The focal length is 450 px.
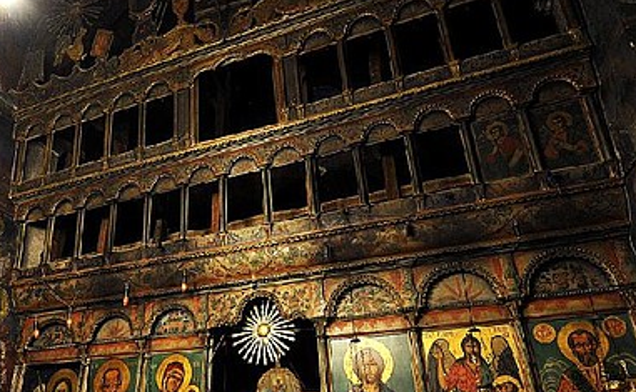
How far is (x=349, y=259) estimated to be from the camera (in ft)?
21.7

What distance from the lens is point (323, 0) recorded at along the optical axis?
856 centimetres

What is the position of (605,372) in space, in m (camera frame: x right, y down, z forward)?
(3.16, 2.00, 5.28)

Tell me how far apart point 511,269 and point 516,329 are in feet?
2.50

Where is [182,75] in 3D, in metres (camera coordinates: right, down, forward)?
(-2.78, -2.41, 9.07)

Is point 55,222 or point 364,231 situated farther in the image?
point 55,222

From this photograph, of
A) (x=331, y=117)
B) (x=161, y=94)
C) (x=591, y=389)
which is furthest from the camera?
(x=161, y=94)

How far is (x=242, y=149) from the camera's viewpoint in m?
7.89

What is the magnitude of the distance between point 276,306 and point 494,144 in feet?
12.7

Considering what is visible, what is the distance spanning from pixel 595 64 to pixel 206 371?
6.88m

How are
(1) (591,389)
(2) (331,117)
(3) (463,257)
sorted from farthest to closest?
(2) (331,117), (3) (463,257), (1) (591,389)

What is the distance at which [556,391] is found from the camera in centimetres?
534

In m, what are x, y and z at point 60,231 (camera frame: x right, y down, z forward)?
(-5.49, 0.74, 8.89)

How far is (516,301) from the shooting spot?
5778 mm

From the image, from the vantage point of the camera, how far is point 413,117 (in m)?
7.22

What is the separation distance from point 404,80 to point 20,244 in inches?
316

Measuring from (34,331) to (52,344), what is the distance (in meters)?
0.56

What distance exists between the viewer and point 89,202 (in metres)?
8.55

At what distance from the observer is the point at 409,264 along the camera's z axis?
6.36 metres

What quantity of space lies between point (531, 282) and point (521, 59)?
3189 millimetres

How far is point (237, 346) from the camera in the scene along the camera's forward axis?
700cm

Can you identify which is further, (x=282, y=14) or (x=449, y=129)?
(x=282, y=14)

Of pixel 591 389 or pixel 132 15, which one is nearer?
pixel 591 389
